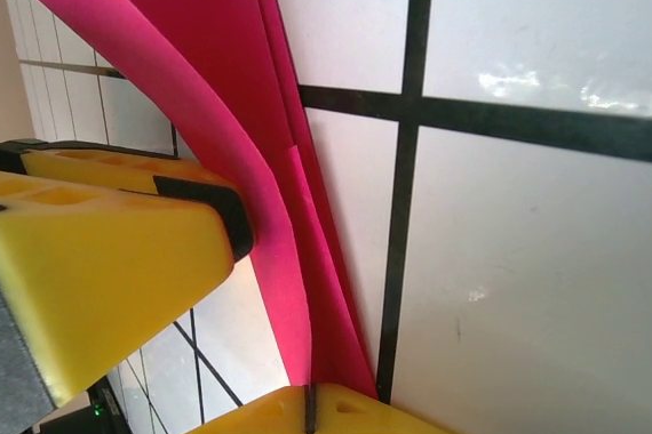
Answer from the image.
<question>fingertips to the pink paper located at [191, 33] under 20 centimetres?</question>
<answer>yes</answer>
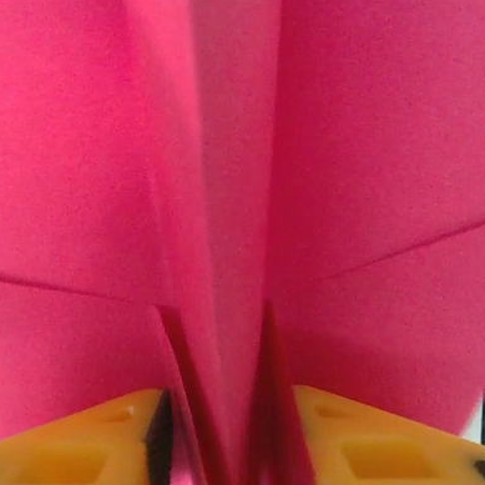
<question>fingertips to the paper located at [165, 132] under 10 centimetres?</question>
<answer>yes</answer>
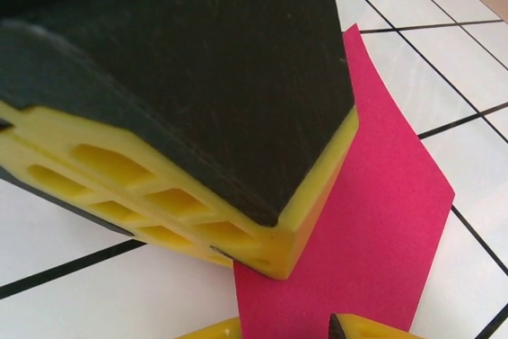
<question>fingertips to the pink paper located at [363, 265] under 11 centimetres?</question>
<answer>yes</answer>
